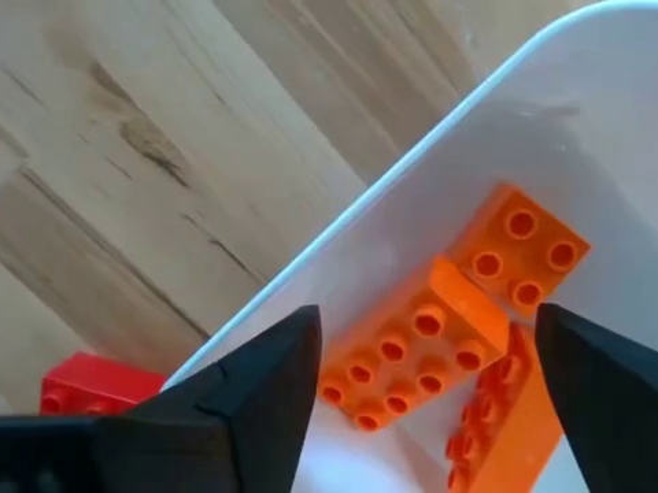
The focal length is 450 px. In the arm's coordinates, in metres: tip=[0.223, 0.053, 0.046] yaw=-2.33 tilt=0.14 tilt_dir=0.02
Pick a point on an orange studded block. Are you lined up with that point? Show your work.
Orange studded block: pixel (517, 251)
Where the gripper would land: (433, 300)
Gap right in the picture ~ 0.024 m
Gap up in the picture ~ 0.011 m
Picture right, in the arm's axes = (cos(yaw), sin(yaw)) = (cos(-2.33), sin(-2.33)) = (-0.688, -0.725)
Picture up, in the arm's axes = (-sin(yaw), cos(yaw)) = (0.725, -0.688)
Move = gap right * picture right + gap up * picture up = 0.024 * (-0.688, -0.725) + 0.011 * (0.725, -0.688) = (-0.009, -0.025) m
Target = tip + move = (0.223, 0.053) + (-0.009, -0.025) = (0.214, 0.028) m
Distance to move = sqrt((-0.009)**2 + (-0.025)**2) = 0.027 m
Lined up (within 0.02 m)? 0.027 >= 0.02, so no
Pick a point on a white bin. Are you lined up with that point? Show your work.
White bin: pixel (581, 125)
Where the gripper would land: (433, 300)
Gap right in the picture ~ 0.048 m
Gap up in the picture ~ 0.048 m
Picture right, in the arm's axes = (cos(yaw), sin(yaw)) = (cos(-2.33), sin(-2.33)) = (-0.688, -0.725)
Picture up, in the arm's axes = (-sin(yaw), cos(yaw)) = (0.725, -0.688)
Move = gap right * picture right + gap up * picture up = 0.048 * (-0.688, -0.725) + 0.048 * (0.725, -0.688) = (0.002, -0.068) m
Target = tip + move = (0.223, 0.053) + (0.002, -0.068) = (0.225, -0.015) m
Distance to move = sqrt(0.002**2 + (-0.068)**2) = 0.068 m
Lined up (within 0.02 m)? 0.068 >= 0.02, so no
